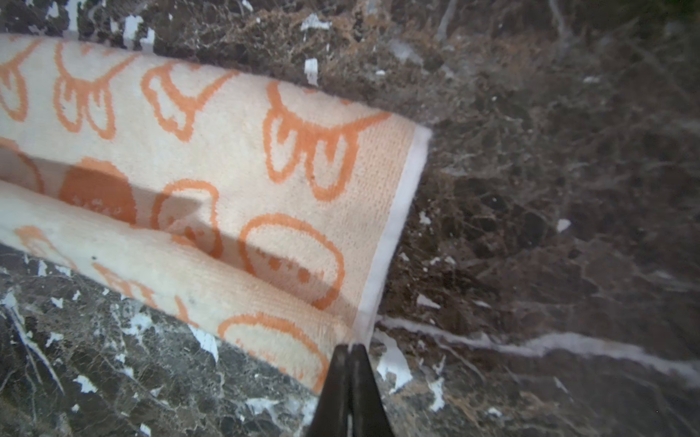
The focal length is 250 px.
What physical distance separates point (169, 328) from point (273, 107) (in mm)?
136

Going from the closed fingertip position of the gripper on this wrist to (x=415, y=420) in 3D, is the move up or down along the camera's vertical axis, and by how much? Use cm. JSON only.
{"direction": "down", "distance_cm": 4.0}

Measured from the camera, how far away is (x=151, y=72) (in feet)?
0.376

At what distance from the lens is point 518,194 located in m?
0.098

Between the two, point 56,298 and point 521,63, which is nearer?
point 521,63

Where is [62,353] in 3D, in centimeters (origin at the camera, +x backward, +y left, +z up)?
(-17.1, 19.9, -8.8)

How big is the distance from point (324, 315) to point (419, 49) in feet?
0.366

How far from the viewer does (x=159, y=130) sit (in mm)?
117

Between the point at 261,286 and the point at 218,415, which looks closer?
the point at 261,286

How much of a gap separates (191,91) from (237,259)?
7.4 centimetres

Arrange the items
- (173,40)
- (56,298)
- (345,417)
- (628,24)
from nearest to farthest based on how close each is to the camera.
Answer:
(345,417)
(628,24)
(173,40)
(56,298)

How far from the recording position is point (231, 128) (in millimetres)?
108

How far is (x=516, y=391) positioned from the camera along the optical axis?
105mm

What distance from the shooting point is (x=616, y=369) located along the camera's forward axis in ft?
0.315

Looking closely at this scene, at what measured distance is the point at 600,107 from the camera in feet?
0.295

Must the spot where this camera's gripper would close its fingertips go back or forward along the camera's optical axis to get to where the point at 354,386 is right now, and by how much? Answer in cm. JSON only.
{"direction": "back", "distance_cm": 2.2}

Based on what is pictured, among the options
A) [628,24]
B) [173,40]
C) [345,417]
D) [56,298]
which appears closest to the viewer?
[345,417]

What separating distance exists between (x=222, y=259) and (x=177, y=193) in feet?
0.122

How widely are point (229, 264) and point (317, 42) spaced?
0.106m

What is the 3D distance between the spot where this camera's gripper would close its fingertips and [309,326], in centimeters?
1.8

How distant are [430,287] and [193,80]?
5.41 inches

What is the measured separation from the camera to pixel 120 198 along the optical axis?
128 millimetres

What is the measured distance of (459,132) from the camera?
0.332 ft

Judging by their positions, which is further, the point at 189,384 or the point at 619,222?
the point at 189,384

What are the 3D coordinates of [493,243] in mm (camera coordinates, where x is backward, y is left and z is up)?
(-102, -61, -10)

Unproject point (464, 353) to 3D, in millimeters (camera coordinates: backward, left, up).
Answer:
(-109, -52, -56)

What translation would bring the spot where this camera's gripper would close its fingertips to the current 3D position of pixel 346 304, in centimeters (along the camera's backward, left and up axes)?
(-1.4, -0.1, 1.5)
